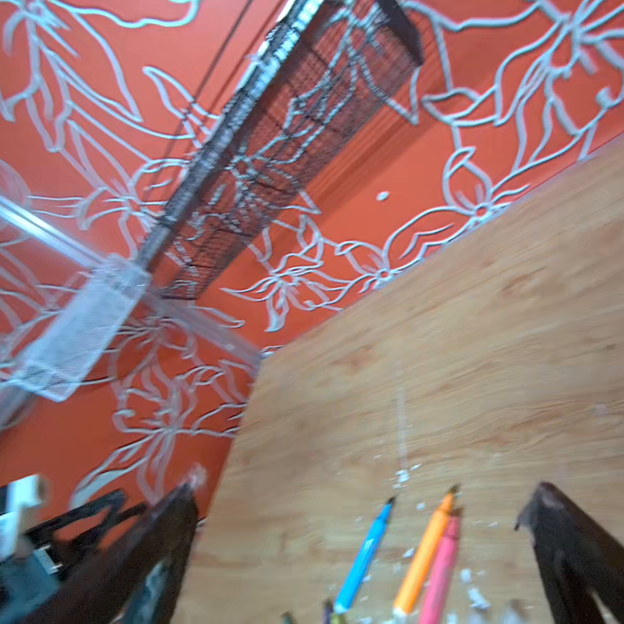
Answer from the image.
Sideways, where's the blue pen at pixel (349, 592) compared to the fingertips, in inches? Looks like 0.5 inches left.
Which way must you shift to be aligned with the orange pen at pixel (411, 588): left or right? Right, I think.
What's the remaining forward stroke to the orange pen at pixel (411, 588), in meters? I'd say 0.128 meters.
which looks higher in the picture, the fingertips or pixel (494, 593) The fingertips are higher in the picture.
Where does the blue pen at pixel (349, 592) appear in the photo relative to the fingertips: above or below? The blue pen at pixel (349, 592) appears below the fingertips in the photo.
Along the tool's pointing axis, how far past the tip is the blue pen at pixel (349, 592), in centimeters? 15.4 centimeters or so.
